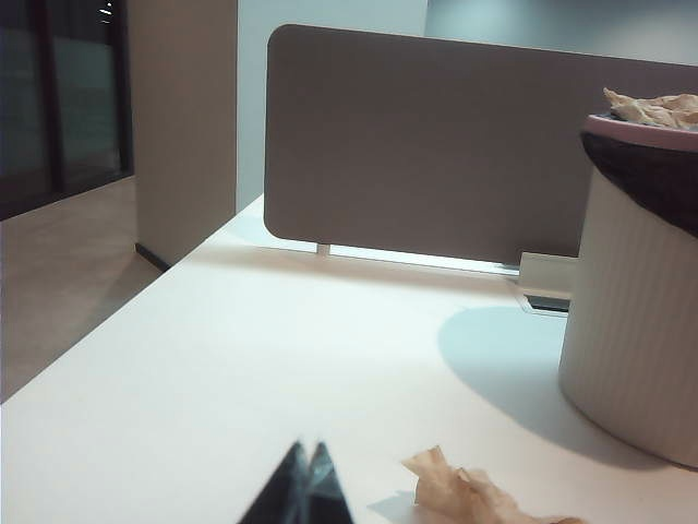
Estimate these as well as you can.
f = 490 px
(1) What's the depth of pixel (x=467, y=121) in this frame? A rough figure will do. Reply in plain English.
Solution: Looks like 738 mm.
(2) Pixel (x=446, y=199) — depth? A rough figure will do. Reply in plain English.
Solution: I'd say 779 mm.
(3) I need to know which of pixel (x=593, y=194) and pixel (x=28, y=69) is farther from the camera. Reply in plain English.
Solution: pixel (x=28, y=69)
